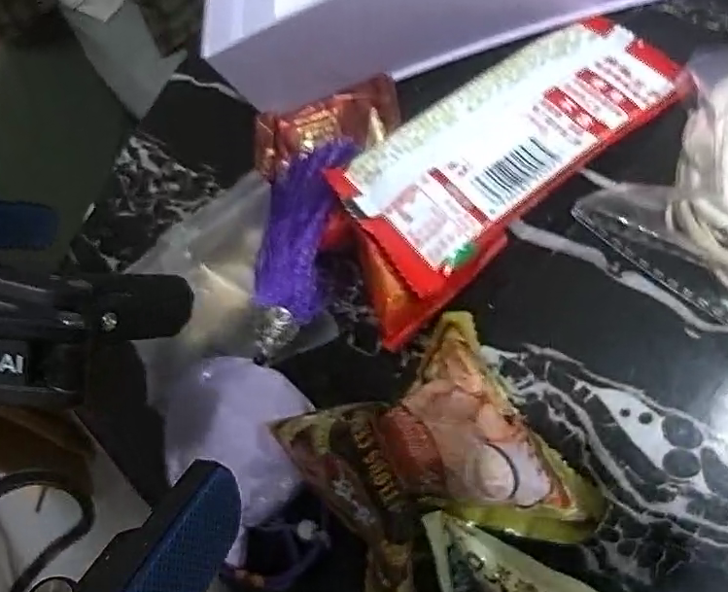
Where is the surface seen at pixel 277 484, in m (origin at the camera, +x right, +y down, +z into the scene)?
(-0.031, 0.064, 0.198)

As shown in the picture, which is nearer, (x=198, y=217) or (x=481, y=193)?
(x=481, y=193)

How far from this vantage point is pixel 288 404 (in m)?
0.201

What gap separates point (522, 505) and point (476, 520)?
1.6 centimetres

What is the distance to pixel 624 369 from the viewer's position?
7.01 inches

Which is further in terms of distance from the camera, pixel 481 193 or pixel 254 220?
pixel 254 220

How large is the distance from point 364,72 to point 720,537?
0.222 metres

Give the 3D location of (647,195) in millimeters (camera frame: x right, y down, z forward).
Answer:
(96, -35, 187)

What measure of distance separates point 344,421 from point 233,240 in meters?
0.096

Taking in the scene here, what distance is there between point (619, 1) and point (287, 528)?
0.246 metres

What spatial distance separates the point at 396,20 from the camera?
0.215m

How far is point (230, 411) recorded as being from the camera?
0.664 feet

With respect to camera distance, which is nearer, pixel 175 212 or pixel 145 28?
pixel 175 212

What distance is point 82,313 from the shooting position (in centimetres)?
13.3

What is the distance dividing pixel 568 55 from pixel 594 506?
159 millimetres

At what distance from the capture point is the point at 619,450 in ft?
0.565

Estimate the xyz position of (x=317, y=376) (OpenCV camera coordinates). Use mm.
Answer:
(-18, 30, 227)

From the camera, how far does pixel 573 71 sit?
19.7 cm

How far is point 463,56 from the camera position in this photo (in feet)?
0.778

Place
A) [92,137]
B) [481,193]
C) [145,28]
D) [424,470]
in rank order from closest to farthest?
[424,470]
[481,193]
[145,28]
[92,137]

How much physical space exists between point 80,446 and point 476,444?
51.04 inches

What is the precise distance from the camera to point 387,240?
183mm

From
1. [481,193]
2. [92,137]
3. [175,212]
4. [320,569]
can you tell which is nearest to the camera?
[481,193]
